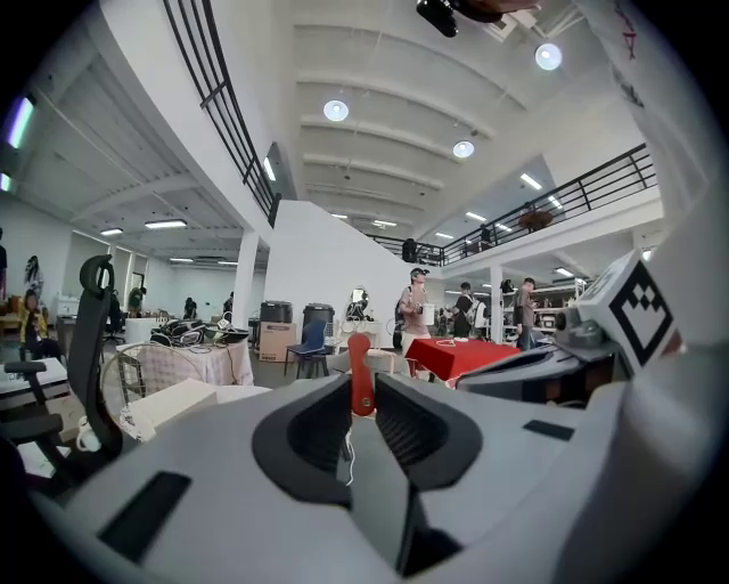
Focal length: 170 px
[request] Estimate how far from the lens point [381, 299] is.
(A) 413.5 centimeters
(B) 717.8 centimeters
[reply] (A)
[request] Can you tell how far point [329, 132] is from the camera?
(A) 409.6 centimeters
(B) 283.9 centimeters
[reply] (A)
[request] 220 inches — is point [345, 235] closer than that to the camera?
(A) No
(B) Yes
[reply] (B)
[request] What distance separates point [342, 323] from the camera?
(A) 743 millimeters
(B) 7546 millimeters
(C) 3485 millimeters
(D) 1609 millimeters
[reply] (C)
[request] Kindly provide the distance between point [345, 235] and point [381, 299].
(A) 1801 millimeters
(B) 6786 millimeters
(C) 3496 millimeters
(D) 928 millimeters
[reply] (A)
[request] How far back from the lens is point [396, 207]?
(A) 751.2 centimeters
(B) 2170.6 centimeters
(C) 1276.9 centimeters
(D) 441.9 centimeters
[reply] (A)
